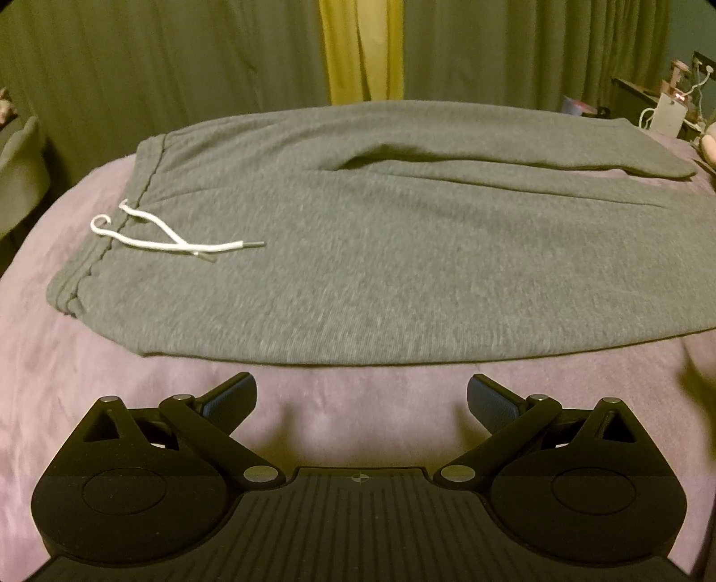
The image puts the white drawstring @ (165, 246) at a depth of 11 inches.
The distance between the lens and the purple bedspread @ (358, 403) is 8 inches.
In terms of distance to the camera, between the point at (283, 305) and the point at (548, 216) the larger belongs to the point at (548, 216).
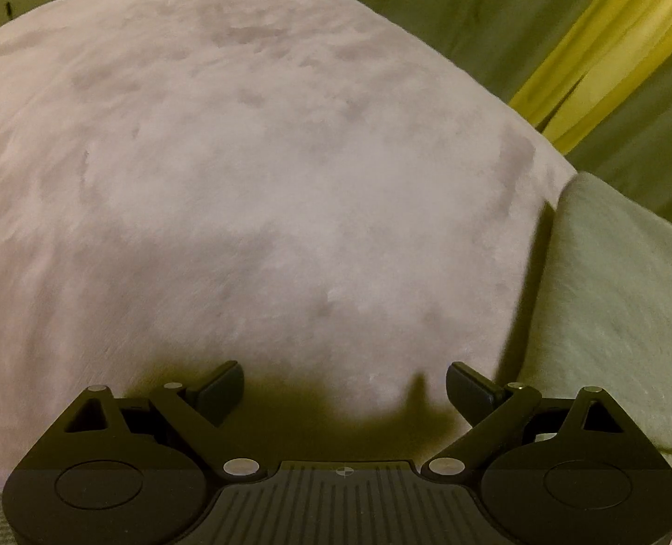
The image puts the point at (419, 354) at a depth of 8 inches.
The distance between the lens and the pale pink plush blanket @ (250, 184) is 8 inches.
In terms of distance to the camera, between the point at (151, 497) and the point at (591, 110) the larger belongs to the point at (591, 110).
